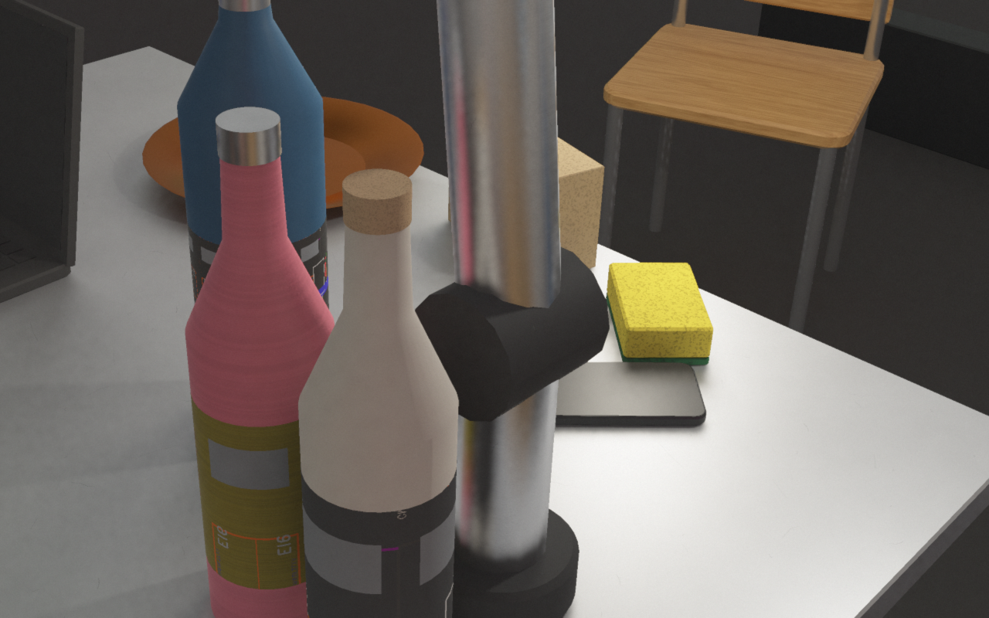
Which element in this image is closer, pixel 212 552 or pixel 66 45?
pixel 212 552

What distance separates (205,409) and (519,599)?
8.08 inches

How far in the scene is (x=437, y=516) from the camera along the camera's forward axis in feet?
2.122

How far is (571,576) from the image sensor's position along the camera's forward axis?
30.36 inches

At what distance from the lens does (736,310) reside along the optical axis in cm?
108.9

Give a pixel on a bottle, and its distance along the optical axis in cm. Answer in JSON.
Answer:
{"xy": [378, 430], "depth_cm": 60.7}

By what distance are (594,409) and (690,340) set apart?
4.12 inches

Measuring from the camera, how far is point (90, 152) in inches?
50.90

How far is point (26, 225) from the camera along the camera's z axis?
1.112 meters

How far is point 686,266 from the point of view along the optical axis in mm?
1080

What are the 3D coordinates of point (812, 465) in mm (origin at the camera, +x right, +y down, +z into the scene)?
(216, 106, 917)

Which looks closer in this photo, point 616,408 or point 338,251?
point 616,408

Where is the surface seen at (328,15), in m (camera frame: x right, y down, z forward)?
(-0.493, -0.872, 4.007)

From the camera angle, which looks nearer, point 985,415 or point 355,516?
point 355,516

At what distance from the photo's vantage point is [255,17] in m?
0.782

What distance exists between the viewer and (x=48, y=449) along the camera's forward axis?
899 millimetres

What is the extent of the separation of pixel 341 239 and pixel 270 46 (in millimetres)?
385

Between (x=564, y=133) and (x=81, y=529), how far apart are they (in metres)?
2.609

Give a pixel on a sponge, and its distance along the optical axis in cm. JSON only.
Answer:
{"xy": [658, 313], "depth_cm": 101.6}
